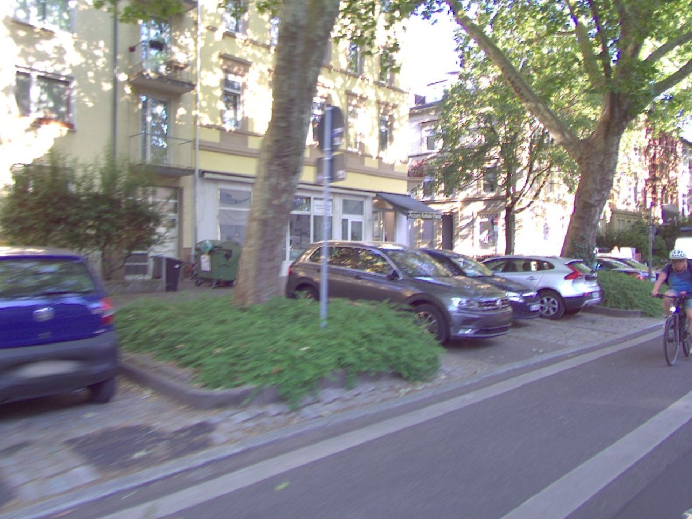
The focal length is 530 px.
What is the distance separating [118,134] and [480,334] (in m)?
13.3

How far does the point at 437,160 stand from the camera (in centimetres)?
4334

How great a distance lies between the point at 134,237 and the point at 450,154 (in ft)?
80.9

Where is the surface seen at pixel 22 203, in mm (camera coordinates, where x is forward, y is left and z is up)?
(11195, 7281, 1218)

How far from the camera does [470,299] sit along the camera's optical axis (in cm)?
886

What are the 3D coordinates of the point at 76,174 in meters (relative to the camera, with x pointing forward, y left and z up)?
(12.58, 6.73, 2.06)

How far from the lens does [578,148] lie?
55.0 ft

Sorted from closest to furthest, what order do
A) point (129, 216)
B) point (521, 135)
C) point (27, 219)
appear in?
point (27, 219) < point (129, 216) < point (521, 135)

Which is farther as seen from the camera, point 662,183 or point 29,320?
point 662,183

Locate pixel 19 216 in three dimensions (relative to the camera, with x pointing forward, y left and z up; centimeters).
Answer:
(1099, 723, 92)

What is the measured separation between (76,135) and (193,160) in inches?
168

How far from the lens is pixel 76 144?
15.5m

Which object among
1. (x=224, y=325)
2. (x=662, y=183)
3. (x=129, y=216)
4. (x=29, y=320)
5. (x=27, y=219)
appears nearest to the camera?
(x=29, y=320)

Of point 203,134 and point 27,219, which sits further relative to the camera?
point 203,134

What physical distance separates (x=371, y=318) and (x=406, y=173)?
878 inches

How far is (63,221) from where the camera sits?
11.9 m

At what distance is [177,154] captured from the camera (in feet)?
59.7

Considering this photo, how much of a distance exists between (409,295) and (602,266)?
955 centimetres

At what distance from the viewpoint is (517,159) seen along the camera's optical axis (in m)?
32.0

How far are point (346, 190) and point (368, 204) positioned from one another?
1.73 meters

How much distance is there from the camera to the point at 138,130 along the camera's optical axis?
1704cm

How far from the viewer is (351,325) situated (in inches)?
256
